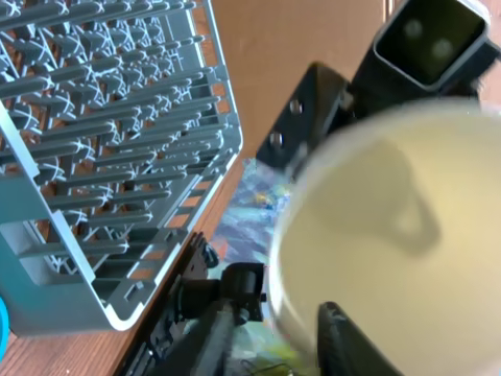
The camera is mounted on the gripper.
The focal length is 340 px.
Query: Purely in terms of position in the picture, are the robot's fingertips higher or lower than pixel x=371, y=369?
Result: Higher.
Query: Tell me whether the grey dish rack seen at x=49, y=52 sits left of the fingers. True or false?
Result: True.
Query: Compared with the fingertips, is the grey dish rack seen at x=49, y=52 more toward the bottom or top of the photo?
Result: Top.
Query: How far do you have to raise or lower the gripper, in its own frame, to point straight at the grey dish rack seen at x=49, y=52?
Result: Up: 0.046 m.
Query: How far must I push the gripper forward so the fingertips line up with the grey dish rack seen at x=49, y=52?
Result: 0.307 m.
